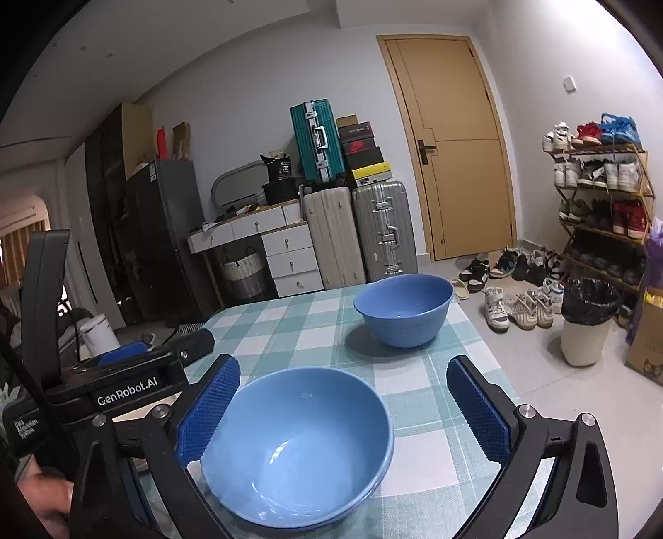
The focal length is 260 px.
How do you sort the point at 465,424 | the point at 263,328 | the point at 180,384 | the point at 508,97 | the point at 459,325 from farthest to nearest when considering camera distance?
the point at 508,97, the point at 263,328, the point at 459,325, the point at 465,424, the point at 180,384

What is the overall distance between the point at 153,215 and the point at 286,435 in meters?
2.08

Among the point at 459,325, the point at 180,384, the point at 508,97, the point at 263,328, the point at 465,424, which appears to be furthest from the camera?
the point at 508,97

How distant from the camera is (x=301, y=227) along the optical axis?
1.60m

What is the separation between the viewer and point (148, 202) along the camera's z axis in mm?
1505

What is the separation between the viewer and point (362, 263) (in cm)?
166.9

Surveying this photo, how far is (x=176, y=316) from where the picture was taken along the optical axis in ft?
6.20

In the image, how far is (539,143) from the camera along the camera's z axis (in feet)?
4.17

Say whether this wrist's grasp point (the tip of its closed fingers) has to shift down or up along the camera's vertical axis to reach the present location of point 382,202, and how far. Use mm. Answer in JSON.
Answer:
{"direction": "up", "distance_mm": 546}

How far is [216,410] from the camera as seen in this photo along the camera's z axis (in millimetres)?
84

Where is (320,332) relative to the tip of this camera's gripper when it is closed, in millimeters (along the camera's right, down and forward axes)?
(-50, 58, 392)

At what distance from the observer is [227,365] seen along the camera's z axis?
9.8 centimetres

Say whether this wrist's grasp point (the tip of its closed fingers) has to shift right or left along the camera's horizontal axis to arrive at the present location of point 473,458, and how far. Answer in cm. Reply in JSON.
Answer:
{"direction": "right", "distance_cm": 13.3}

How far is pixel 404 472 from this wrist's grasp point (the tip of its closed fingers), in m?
0.18

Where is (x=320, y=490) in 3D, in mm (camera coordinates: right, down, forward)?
(-22, 197, 188)

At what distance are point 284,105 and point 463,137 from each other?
1511 millimetres

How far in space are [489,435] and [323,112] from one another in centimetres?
175.5

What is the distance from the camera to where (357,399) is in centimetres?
22.7

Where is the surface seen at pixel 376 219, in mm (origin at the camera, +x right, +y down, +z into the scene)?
(198, -413, 1524)

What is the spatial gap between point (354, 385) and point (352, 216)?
1432 mm

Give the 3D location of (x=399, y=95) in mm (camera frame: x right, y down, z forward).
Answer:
(453, -1554, 1603)

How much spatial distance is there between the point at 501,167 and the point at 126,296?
12.521 feet

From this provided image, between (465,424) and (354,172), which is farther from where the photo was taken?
(354,172)

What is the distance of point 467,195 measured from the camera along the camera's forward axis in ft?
6.14

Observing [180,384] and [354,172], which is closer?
[180,384]

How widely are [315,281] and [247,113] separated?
5.215 feet
